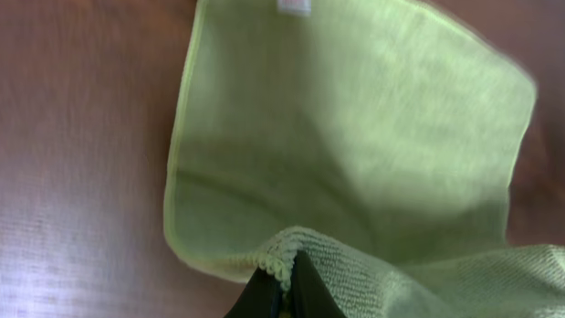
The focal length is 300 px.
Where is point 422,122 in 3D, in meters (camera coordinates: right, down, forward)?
(0.108, -0.028, 0.228)

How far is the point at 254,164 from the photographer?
0.545 ft

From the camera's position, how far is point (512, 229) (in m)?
0.294

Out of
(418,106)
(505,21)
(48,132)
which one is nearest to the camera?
(48,132)

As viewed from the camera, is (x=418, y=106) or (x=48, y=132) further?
(x=418, y=106)

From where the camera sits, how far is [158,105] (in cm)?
15.7

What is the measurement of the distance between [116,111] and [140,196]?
0.045m

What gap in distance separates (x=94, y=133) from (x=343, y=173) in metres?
0.144

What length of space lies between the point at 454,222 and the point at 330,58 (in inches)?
6.72

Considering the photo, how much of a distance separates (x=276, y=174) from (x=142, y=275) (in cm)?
8.9

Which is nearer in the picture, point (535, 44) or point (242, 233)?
point (242, 233)

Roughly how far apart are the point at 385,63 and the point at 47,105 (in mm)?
204

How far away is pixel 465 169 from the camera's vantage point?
0.252 metres

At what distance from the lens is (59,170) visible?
14.0cm

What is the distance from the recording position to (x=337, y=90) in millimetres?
195

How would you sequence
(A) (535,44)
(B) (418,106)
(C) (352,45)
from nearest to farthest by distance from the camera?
(C) (352,45)
(B) (418,106)
(A) (535,44)

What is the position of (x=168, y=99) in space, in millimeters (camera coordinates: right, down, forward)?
(-61, -32, 159)

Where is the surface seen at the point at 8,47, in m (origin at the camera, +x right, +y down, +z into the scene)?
(-0.121, -0.049, 0.131)

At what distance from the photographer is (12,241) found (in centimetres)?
13.3

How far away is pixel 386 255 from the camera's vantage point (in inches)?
8.24

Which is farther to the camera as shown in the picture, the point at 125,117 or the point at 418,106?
the point at 418,106

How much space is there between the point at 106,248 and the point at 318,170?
0.123 meters

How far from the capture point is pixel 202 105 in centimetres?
16.4
